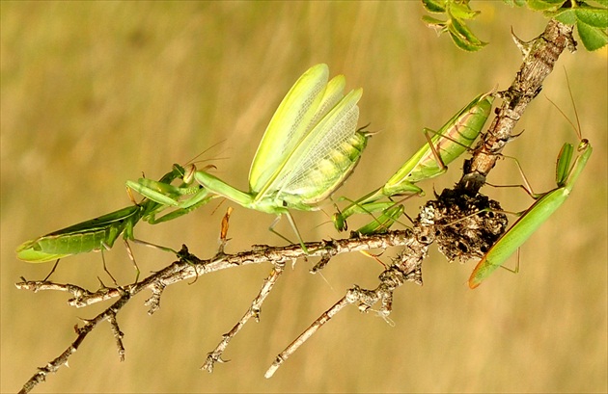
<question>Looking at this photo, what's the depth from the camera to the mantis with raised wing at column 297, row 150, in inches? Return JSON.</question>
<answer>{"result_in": 8.8}</answer>
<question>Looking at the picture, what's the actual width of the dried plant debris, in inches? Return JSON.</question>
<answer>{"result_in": 1.0}</answer>
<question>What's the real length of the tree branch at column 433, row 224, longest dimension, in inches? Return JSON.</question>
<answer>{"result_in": 7.7}</answer>
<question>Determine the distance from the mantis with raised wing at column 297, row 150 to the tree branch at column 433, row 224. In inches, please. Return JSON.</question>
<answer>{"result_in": 1.9}</answer>
